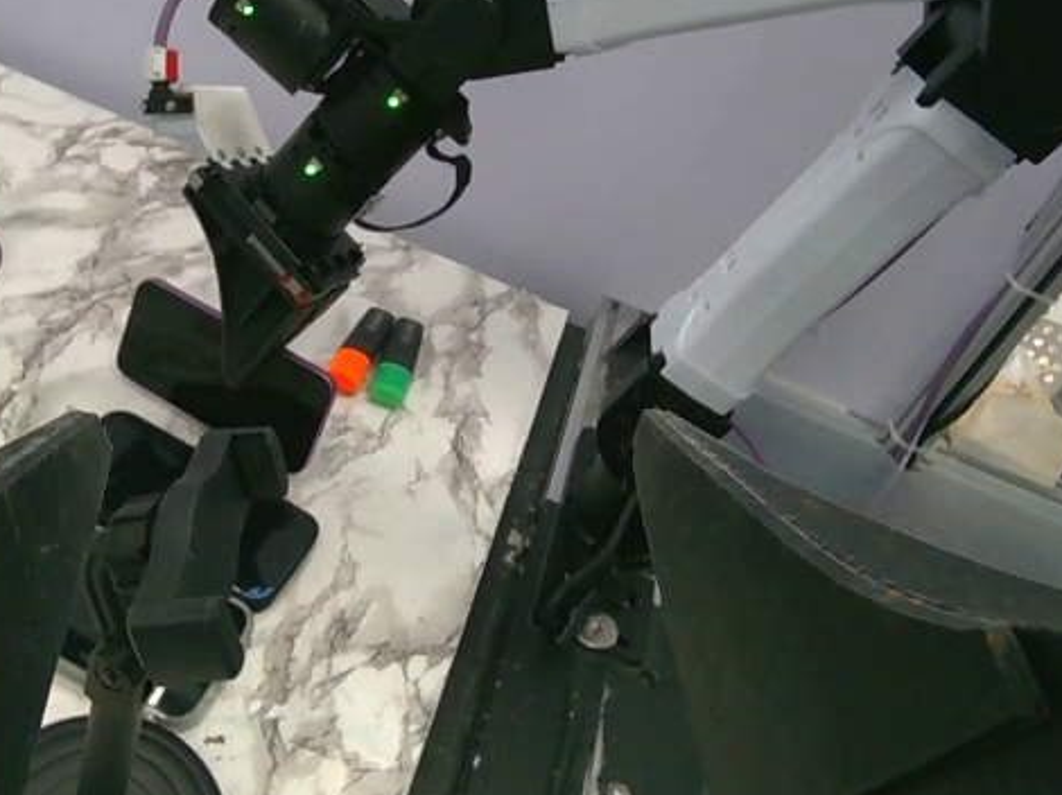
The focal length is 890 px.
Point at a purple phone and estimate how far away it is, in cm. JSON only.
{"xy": [168, 353], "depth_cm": 56.0}
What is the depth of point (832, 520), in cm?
9.5
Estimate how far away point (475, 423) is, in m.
0.659
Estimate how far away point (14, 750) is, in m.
0.113
